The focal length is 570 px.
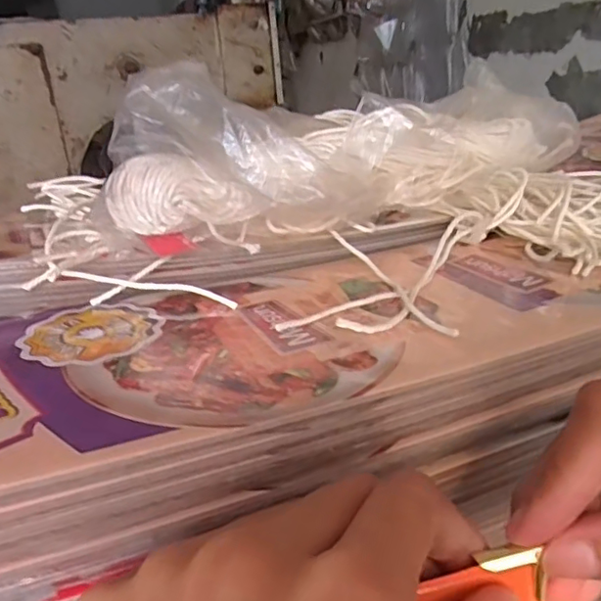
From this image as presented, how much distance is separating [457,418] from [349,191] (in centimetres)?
15.3

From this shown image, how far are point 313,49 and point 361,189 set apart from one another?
2.29 meters

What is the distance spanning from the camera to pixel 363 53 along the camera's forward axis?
1.69 meters

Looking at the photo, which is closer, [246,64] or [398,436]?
[398,436]

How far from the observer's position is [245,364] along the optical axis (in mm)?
192

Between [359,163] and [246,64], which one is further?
[246,64]

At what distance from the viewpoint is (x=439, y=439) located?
0.585ft

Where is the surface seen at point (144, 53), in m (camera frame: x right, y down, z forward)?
(-0.207, -0.327, 0.749)

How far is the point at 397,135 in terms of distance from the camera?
28.6 cm

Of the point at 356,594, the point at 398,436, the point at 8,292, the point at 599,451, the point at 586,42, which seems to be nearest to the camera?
the point at 356,594

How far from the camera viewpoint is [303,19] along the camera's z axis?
7.146 ft

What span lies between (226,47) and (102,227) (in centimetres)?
61.1

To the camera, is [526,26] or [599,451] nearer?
[599,451]

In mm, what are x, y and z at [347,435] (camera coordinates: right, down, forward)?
(14, 39, 166)

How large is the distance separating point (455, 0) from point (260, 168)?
4.585 ft

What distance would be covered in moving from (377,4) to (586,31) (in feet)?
2.10

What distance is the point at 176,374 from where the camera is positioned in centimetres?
18.6

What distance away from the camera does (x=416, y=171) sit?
0.32 metres

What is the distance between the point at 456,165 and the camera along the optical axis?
327mm

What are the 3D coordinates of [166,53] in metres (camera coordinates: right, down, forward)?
(-0.179, -0.332, 0.759)

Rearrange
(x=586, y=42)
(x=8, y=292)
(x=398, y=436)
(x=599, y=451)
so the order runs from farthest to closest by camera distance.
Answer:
(x=586, y=42) > (x=8, y=292) > (x=398, y=436) > (x=599, y=451)

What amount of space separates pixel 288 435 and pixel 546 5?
135.7 centimetres

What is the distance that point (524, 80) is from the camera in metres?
1.29
